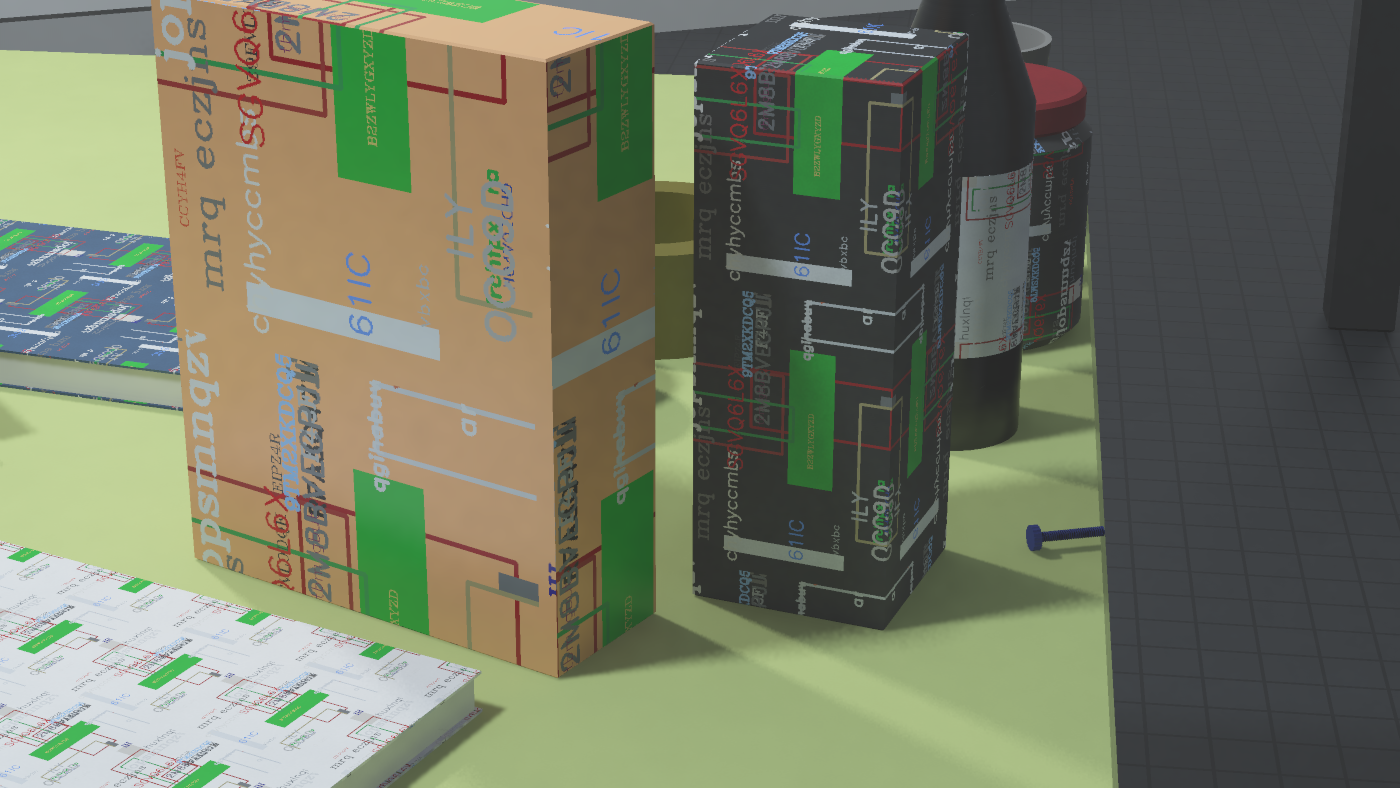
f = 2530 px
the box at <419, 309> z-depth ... 822 millimeters
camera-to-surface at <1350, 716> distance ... 2095 millimeters
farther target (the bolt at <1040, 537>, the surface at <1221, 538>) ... The surface at <1221, 538>
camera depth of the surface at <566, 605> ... 835 millimeters
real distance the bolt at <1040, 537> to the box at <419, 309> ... 253 millimeters
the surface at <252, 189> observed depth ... 847 millimeters
